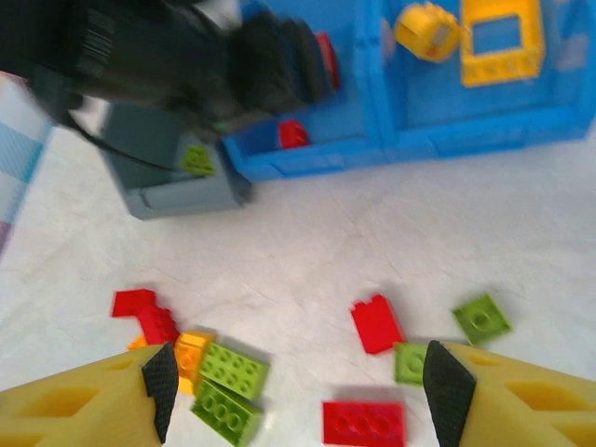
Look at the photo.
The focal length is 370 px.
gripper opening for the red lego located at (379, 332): 0.03 m
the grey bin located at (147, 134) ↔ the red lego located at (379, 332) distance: 0.37 m
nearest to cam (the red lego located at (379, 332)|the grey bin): the red lego
